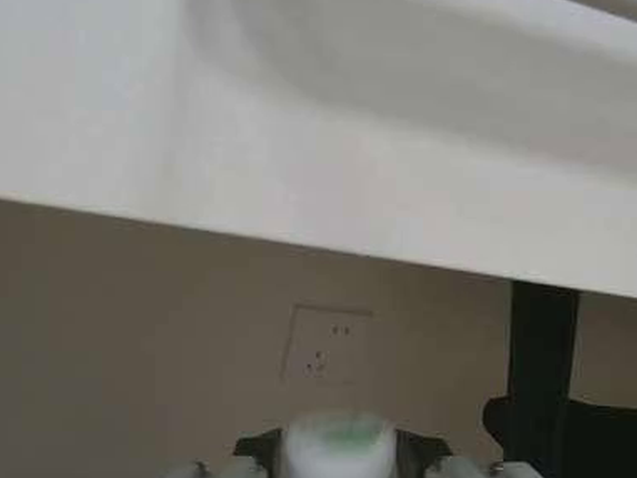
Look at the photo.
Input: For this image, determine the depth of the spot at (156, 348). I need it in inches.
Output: Its depth is about 22.8 inches.
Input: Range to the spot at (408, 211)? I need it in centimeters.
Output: I'd estimate 17.2 centimeters.
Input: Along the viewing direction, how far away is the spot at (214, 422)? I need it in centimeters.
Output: The camera is 60.4 centimeters from the spot at (214, 422).
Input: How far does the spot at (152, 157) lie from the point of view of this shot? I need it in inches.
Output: 5.8 inches from the camera.
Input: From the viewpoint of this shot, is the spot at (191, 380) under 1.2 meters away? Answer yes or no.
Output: Yes.
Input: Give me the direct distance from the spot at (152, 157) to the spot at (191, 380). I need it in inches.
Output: Close to 18.7 inches.
